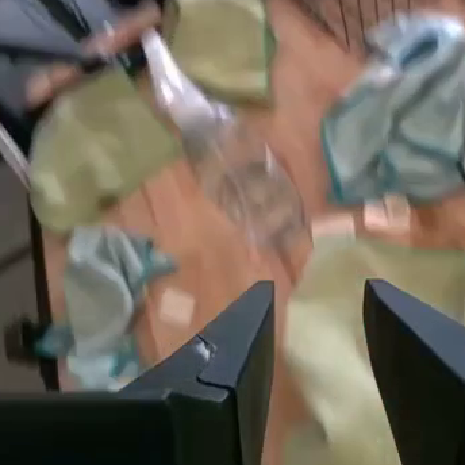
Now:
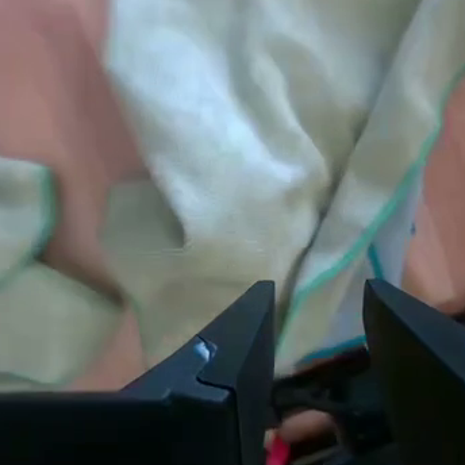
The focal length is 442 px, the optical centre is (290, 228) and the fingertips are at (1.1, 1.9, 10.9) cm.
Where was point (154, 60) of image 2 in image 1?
[309, 339]
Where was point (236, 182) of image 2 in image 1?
[361, 403]
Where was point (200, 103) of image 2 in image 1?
[336, 357]
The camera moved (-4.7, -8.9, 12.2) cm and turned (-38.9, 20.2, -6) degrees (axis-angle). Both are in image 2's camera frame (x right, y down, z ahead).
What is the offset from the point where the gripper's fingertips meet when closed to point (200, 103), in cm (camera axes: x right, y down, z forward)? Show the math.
Same point in image 1: (336, 357)
Lens distortion: small
Without the rotation = (336, 357) rotated by (38.9, -20.2, 6) degrees = (172, 35)
Shift in y = 35 - 103 = -68 px
Pixels from centre = 35 - 228 = -193 px
Depth = (focal length * move down - pixels from centre * move ahead) / shift = (442 * (-8.9) - (-193) * 12.2) / (-68) = (-3933.8 - (-2354.6)) / (-68) = -1579.2 / (-68) = 23.2 cm
Right of the camera = (x - centre x) * depth / focal length = (200 - 290) * 23.2 / 442 = -4.7 cm
Down from the camera = (y - centre y) * depth / focal length = (103 - 228) * 23.2 / 442 = -6.6 cm
From the fingertips = (right, down, depth) - fingertips = (-4.7, -6.6, 23.2) - (1.1, 1.9, 10.9) = (-5.8, -8.5, 12.3) cm
If I closed now, would that point be between the fingertips? no
